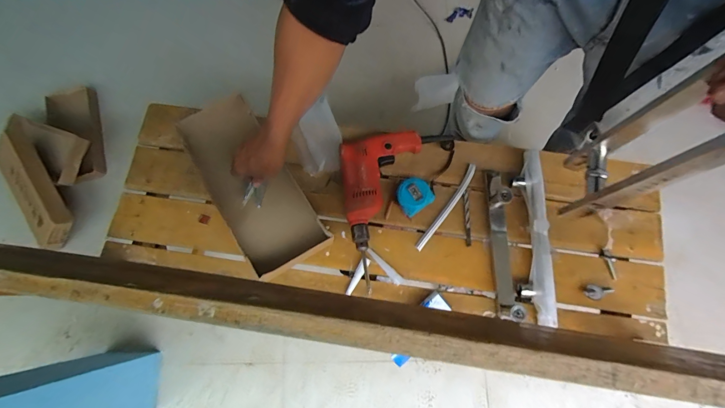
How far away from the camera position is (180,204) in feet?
2.208

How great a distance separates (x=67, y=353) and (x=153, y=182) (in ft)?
2.457

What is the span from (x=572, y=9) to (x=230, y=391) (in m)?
1.173

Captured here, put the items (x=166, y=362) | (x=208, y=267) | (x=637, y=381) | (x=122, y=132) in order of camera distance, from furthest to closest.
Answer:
(x=122, y=132) > (x=166, y=362) > (x=208, y=267) > (x=637, y=381)

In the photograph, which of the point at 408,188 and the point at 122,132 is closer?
the point at 408,188

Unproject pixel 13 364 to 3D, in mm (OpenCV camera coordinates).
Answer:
(-1083, 496, 997)

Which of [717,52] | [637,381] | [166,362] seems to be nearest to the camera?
[637,381]

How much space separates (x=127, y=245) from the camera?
26.10 inches

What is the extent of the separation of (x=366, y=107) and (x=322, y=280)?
2.632 ft

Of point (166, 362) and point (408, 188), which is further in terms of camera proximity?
point (166, 362)

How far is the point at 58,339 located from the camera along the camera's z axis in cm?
99.3

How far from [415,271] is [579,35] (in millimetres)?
453

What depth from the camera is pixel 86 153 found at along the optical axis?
3.435ft

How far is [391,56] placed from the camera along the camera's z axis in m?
1.281

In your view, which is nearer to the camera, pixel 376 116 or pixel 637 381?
pixel 637 381

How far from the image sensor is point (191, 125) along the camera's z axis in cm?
65.9

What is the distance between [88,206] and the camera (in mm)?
1046

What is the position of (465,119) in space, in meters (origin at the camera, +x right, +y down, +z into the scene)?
(0.211, -0.174, 0.685)

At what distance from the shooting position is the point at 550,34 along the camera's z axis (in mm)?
497

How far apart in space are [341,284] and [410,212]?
191mm

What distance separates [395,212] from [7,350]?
1292mm

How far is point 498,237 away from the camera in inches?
25.63

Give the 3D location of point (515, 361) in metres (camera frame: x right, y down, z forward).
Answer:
(0.116, 0.119, 0.254)
